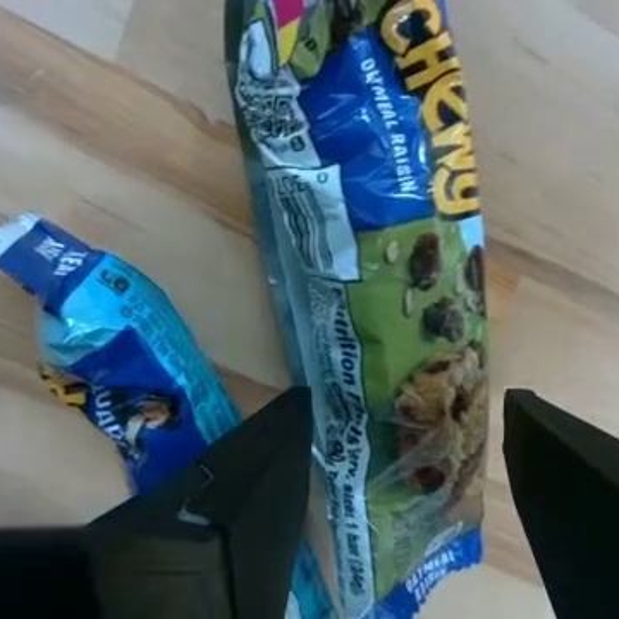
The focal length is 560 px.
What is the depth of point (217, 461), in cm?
7.3
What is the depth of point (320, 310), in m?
0.09
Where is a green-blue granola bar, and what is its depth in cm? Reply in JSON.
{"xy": [379, 310], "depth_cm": 8.7}
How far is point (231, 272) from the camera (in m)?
0.11
